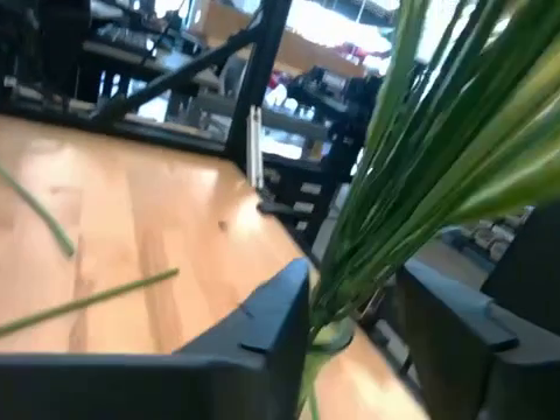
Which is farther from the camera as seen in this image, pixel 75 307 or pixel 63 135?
pixel 63 135

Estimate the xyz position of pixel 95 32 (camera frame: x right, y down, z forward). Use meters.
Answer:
(-0.496, -0.480, 1.066)

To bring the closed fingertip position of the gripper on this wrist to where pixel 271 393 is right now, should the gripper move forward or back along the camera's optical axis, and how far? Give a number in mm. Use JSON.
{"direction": "back", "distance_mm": 44}

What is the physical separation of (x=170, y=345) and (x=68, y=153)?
0.371 metres

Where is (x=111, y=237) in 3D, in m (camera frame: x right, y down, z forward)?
(-0.163, 0.027, 0.382)

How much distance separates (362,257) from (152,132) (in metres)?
0.642

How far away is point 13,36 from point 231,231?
0.390m

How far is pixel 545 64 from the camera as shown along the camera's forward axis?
0.075 metres

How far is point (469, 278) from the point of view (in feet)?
8.429

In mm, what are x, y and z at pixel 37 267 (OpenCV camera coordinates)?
(-187, 45, 309)

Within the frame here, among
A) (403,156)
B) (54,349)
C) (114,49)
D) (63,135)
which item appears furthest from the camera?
(114,49)

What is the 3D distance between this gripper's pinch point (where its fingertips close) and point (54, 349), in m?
0.221

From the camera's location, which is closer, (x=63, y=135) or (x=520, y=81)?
(x=520, y=81)

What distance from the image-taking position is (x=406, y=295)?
92 millimetres

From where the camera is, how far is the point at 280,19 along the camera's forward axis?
649 millimetres

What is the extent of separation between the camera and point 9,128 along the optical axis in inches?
21.49

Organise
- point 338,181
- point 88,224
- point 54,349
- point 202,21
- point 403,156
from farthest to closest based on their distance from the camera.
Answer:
point 202,21
point 338,181
point 88,224
point 54,349
point 403,156

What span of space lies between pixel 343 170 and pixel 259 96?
25.2 centimetres

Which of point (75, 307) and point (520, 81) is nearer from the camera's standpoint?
point (520, 81)

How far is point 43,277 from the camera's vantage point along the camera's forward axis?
301 millimetres

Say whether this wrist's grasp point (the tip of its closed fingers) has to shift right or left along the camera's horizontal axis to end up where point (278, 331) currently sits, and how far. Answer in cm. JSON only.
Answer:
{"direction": "left", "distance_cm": 2.0}

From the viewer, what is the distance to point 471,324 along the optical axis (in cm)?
6.3

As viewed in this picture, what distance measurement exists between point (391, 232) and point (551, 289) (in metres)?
2.137

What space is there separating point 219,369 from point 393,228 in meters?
0.068

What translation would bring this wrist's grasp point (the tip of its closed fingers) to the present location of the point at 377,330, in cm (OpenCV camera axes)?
(7.0, 9.2, 23.5)

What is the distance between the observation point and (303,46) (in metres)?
2.044

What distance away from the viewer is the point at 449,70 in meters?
0.083
